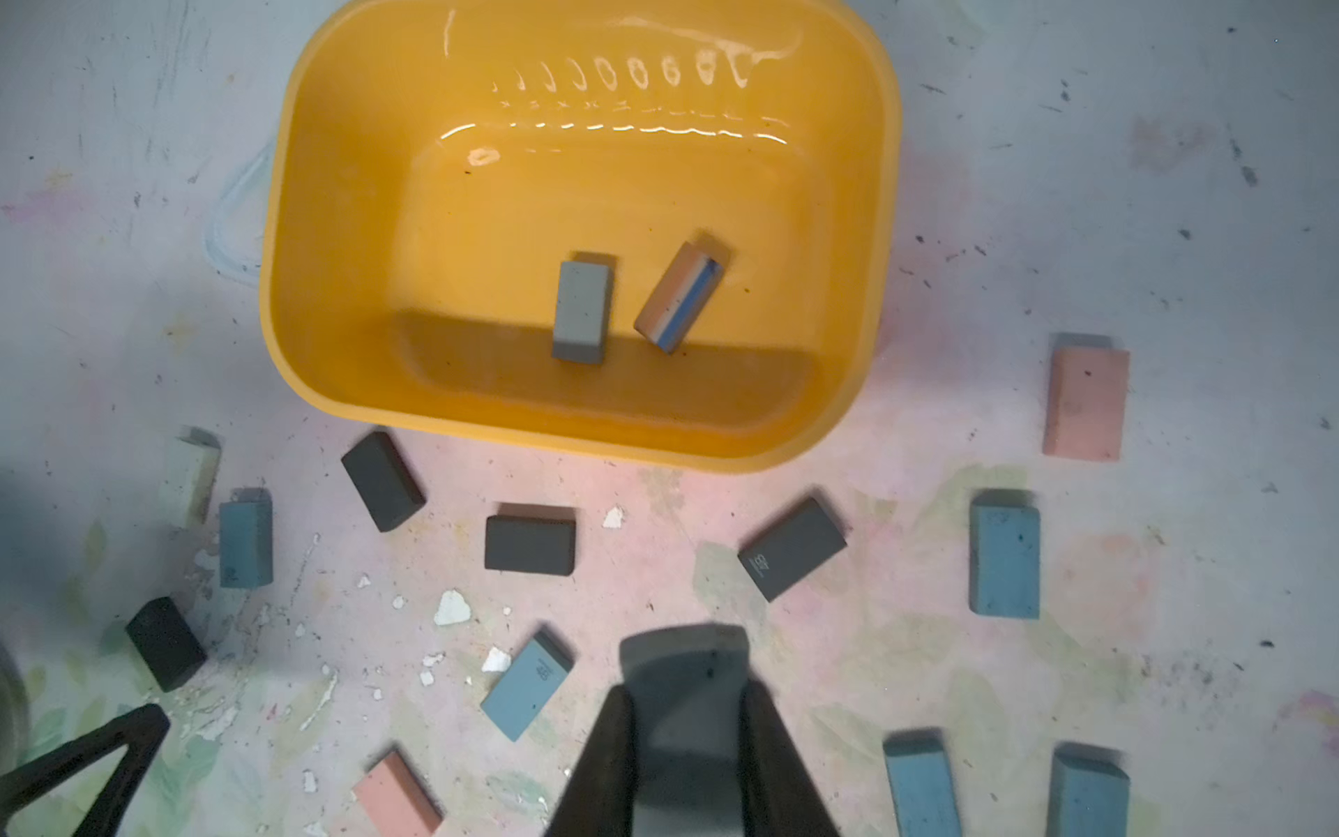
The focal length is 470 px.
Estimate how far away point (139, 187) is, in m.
0.293
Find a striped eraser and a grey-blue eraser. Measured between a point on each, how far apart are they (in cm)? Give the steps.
Striped eraser: pixel (671, 309), depth ≈ 21.4 cm
Grey-blue eraser: pixel (918, 762), depth ≈ 20.6 cm
Offset in the image plane ≈ 21.6 cm
Depth offset = 21.4 − 20.6 = 0.8 cm
Total distance = √(offset in the image plane² + depth offset²) = √(21.6² + 0.8²) = 21.6 cm
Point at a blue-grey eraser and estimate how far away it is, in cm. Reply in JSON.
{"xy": [1006, 527], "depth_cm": 20.2}
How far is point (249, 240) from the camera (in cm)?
27.9
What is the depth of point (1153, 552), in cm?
20.2
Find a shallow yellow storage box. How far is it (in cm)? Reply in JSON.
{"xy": [499, 134], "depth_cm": 24.7}
